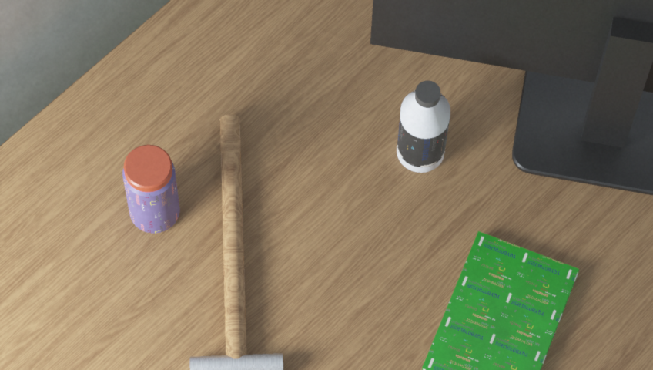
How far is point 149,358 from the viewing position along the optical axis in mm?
2465

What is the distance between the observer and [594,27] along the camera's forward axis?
2.381 meters

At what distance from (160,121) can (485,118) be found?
0.412 meters

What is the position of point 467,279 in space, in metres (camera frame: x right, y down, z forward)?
(0.172, 0.115, 2.500)

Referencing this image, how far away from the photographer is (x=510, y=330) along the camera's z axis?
2.473 m

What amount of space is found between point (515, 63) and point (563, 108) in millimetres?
140

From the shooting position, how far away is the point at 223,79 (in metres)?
2.625

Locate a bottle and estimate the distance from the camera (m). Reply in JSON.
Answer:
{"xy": [423, 128], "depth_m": 2.468}

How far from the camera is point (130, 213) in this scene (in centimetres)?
251.8

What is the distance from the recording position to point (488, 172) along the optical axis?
101.36 inches

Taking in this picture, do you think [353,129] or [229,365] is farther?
[353,129]

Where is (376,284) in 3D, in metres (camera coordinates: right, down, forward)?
(0.061, 0.122, 2.509)

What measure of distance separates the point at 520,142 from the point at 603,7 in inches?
11.60

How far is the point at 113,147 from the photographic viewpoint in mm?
2582

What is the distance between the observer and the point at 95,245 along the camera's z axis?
252.6cm

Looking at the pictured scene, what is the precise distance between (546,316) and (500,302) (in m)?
0.057

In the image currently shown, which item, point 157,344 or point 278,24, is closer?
point 157,344
